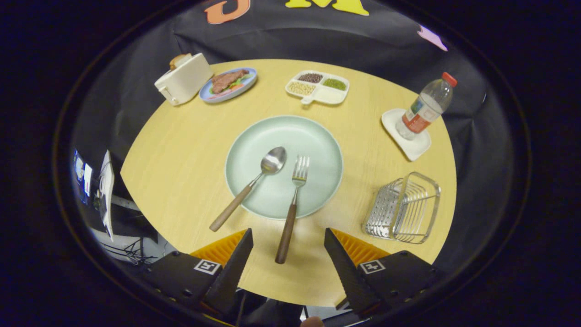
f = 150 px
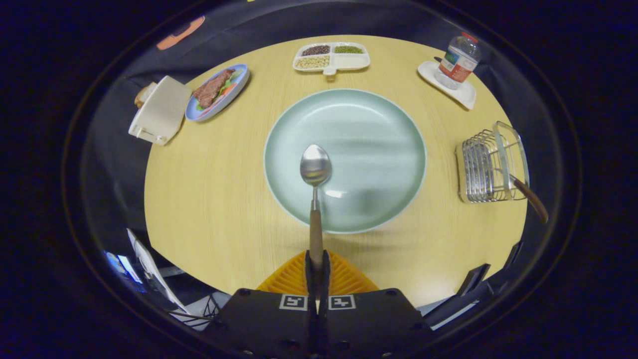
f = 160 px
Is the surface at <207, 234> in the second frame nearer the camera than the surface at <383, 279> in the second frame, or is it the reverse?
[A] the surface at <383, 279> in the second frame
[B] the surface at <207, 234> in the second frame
A

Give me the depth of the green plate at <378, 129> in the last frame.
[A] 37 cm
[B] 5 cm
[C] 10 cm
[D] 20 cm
D

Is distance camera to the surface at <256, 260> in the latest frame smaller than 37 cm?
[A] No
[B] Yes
B

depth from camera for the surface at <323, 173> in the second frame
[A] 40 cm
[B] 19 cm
B

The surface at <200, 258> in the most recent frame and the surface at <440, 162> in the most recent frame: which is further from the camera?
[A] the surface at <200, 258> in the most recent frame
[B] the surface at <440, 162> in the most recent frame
A

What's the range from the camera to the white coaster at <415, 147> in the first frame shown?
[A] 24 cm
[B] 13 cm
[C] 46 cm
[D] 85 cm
A

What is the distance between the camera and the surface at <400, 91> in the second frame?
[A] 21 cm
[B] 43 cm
A

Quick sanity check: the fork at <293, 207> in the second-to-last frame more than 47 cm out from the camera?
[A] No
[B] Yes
A

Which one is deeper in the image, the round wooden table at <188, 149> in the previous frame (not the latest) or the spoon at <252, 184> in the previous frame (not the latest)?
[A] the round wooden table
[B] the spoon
A

